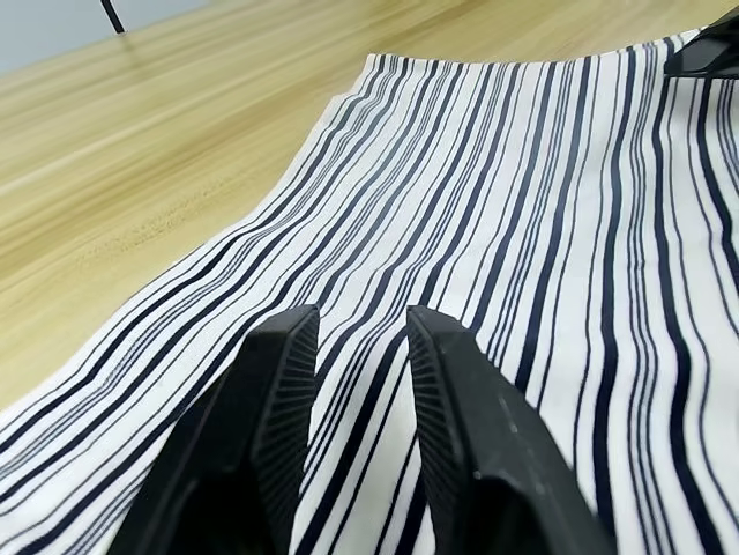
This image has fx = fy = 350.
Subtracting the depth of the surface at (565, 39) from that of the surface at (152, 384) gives -6.8in.
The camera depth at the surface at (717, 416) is 3.8in.
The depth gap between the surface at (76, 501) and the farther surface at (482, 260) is 2.1in.
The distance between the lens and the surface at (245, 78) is 12.8in.
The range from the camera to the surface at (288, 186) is 7.9in.
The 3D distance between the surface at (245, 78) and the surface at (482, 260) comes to 11.9in.
